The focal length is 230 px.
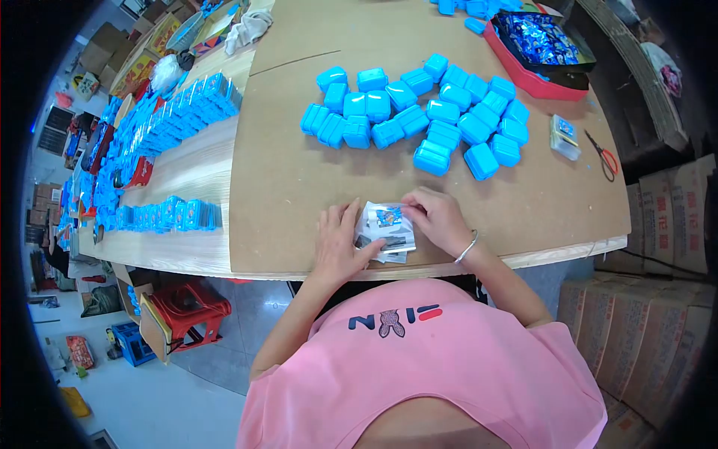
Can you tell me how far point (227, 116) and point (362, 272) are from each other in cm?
51.2

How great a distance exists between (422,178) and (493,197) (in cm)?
14.0

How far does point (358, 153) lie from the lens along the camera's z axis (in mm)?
412

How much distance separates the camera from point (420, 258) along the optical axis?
0.392m

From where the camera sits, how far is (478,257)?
0.319m

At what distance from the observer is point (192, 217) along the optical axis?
0.355m

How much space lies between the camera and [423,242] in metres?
0.389

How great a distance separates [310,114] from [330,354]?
1.307ft

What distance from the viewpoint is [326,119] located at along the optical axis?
382 millimetres

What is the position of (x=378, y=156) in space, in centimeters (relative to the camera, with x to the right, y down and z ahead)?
(0.9, -12.9, 41.1)

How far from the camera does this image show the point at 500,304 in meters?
0.319

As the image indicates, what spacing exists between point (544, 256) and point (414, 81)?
17.08 inches

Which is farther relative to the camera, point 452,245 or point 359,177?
point 359,177

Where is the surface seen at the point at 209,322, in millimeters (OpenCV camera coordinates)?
(-963, 559, 1007)

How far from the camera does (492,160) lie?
34.3 cm

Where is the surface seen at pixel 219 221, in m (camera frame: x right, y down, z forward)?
(-0.349, -0.013, 0.437)

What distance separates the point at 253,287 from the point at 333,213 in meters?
1.099

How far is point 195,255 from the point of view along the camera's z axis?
44.6cm

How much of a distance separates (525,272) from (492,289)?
38.58 inches

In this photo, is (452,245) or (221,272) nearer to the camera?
(452,245)
